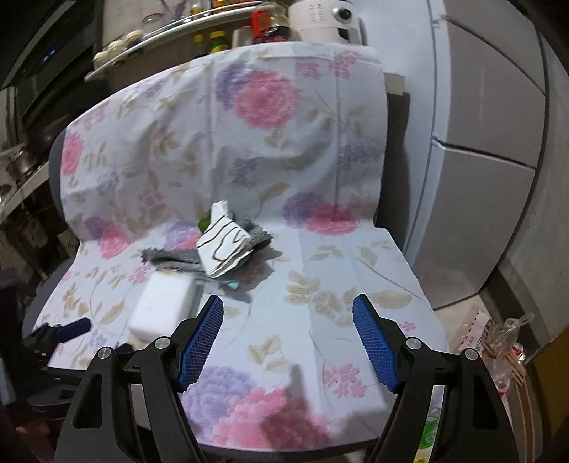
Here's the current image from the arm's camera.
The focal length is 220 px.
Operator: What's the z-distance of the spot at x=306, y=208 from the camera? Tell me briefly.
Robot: From where the picture was taken, the spot at x=306, y=208 is about 0.407 m away.
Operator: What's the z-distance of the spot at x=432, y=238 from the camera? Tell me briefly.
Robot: From where the picture was taken, the spot at x=432, y=238 is about 0.440 m away.
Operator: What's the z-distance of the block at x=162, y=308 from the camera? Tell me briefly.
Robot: From where the picture was taken, the block at x=162, y=308 is about 0.224 m away.
